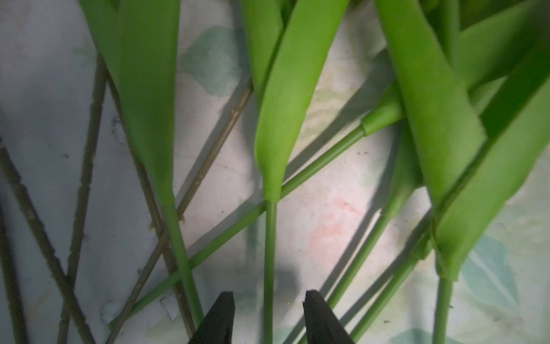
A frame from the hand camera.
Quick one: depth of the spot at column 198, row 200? Approximately 9.9 centimeters
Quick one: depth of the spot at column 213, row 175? Approximately 9.7 centimeters
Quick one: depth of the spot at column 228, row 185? Approximately 9.8 centimeters
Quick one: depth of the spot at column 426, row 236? Approximately 9.7 centimeters
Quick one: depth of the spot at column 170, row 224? Approximately 9.0 centimeters
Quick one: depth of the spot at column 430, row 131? Approximately 7.0 centimeters
